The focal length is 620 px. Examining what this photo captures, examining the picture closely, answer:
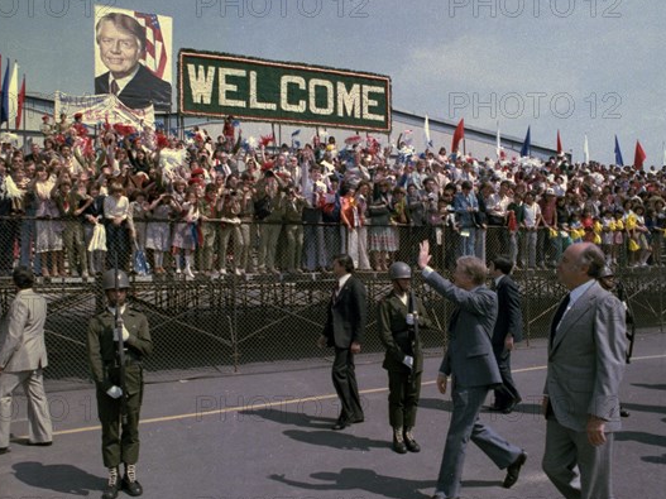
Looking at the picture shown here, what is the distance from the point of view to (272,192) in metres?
12.3

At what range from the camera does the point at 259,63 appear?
16.4 meters

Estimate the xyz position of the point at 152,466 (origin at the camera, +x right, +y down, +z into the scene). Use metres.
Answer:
(-1.87, 2.25, 6.33)

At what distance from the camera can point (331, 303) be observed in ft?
26.3

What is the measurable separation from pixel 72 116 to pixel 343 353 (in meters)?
18.7

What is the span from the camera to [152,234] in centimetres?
1070

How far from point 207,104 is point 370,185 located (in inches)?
196

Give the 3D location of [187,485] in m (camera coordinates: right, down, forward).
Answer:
(-1.37, 2.23, 5.78)

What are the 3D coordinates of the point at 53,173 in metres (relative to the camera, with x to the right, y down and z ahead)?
(-5.01, -1.36, 10.93)

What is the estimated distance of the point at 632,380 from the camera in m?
10.6

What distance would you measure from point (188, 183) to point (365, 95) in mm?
8093

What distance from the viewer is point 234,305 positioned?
10905 millimetres

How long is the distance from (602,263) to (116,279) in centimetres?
410

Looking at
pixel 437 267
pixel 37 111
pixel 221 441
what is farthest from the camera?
pixel 37 111

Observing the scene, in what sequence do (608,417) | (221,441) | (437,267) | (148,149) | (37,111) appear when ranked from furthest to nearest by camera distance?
(37,111) > (148,149) > (437,267) > (221,441) > (608,417)

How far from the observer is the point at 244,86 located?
16.4 metres

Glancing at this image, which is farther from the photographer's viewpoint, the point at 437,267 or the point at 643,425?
the point at 437,267

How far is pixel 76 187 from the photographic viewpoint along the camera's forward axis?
10.3m

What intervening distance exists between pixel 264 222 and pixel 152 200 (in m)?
2.57

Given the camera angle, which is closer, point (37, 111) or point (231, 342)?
point (231, 342)

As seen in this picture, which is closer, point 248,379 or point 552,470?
point 552,470

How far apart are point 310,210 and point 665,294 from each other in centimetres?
1552

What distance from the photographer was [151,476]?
6041 mm
